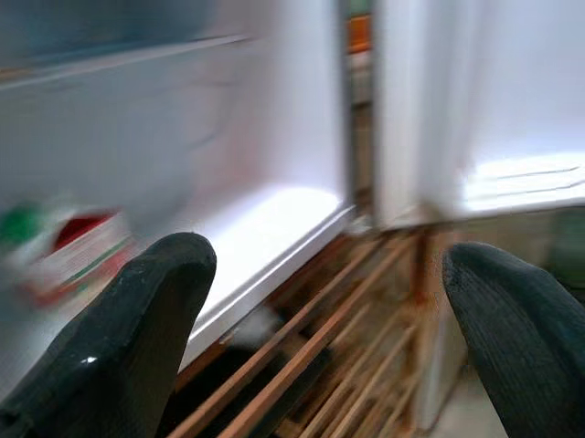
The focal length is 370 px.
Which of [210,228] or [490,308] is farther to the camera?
[210,228]

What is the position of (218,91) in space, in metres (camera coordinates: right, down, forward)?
(-0.097, -0.156, 0.459)

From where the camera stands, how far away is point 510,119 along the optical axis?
0.32 meters

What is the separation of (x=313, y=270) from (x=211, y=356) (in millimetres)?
143

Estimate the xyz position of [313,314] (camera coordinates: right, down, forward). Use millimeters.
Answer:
(16, 91, 354)

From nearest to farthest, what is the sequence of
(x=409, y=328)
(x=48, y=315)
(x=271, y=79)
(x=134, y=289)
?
(x=134, y=289) → (x=48, y=315) → (x=271, y=79) → (x=409, y=328)

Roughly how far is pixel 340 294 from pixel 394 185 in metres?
0.12

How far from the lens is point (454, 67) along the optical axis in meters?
0.31

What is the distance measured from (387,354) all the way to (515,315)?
552 mm

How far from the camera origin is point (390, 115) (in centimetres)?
35.1

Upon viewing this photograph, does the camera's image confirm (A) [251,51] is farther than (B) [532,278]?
Yes

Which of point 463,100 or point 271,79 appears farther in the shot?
point 271,79

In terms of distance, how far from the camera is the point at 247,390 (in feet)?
0.97

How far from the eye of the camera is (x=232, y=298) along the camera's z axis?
32.7 centimetres

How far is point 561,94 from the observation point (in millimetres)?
293

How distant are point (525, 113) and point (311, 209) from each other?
0.23 metres

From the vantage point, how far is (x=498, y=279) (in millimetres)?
75

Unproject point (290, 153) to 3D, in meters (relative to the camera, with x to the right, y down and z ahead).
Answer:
(-0.007, -0.078, 0.451)

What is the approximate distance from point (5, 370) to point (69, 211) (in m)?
0.12

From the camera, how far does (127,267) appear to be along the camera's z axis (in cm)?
7.2

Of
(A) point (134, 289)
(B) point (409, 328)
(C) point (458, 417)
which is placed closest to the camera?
(A) point (134, 289)

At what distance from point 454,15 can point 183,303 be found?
0.32m

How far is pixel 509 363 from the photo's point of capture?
72 millimetres
